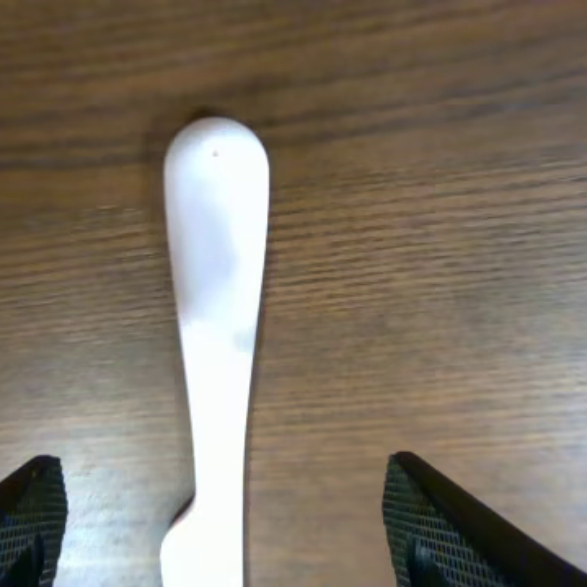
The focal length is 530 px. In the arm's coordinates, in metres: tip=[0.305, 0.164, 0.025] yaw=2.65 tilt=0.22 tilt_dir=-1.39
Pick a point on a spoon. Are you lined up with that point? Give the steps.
Spoon: at (217, 168)
Going straight down, the gripper lands at: (243, 396)
Gap right in the picture ≈ -0.006 m
Gap up in the picture ≈ 0.054 m
Picture right, in the arm's axes = (cos(yaw), sin(yaw)) = (cos(2.65), sin(2.65)) = (-0.882, 0.472)
Picture up, in the arm's axes = (-sin(yaw), cos(yaw)) = (-0.472, -0.882)
Move = gap right × picture right + gap up × picture up = -0.006 × (-0.882, 0.472) + 0.054 × (-0.472, -0.882) = (-0.020, -0.050) m
Target = tip + move = (0.305, 0.164) + (-0.020, -0.050) = (0.285, 0.114) m
Length of the move = √((-0.020)² + (-0.050)²) = 0.054 m
Lined up (within 0.02 m)? 0.054 ≥ 0.02, so no
